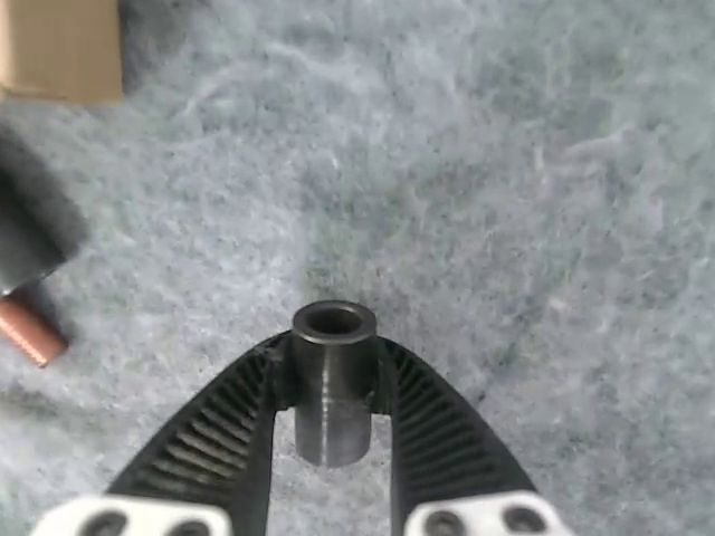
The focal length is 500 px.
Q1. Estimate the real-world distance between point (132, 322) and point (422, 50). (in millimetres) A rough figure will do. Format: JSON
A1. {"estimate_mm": 100}

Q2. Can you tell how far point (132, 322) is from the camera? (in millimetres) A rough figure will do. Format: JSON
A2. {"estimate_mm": 133}

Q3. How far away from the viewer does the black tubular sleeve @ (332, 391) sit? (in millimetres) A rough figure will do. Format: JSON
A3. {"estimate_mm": 110}

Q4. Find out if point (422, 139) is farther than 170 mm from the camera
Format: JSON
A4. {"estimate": false}

